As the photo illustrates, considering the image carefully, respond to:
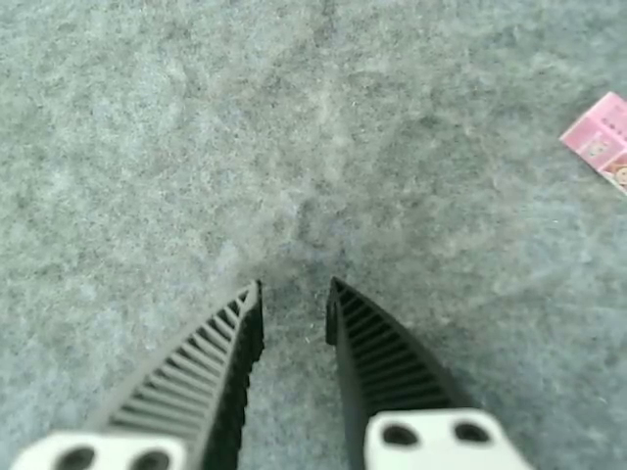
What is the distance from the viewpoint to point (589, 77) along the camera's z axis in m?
0.170

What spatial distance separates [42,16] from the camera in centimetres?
20.6

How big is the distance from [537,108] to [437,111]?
0.037m

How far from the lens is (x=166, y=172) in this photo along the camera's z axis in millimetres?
187

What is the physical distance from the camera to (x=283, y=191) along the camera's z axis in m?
0.179

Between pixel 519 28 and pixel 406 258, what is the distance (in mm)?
104

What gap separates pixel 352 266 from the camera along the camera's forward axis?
6.62 inches

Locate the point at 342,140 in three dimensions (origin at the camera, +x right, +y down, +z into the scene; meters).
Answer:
(0.012, -0.040, 0.178)

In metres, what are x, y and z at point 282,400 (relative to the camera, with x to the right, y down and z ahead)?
(-0.011, 0.060, 0.163)

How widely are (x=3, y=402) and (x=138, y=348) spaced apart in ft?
0.190

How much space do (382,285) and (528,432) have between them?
0.069m

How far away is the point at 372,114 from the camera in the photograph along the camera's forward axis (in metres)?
0.178

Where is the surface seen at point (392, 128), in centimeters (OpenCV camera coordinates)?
(3.2, -4.4, 17.6)

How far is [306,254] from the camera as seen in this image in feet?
0.569

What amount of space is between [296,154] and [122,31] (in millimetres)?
101

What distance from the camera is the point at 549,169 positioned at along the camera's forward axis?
0.543ft

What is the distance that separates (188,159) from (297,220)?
2.15 inches

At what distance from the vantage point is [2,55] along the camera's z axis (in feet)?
0.673
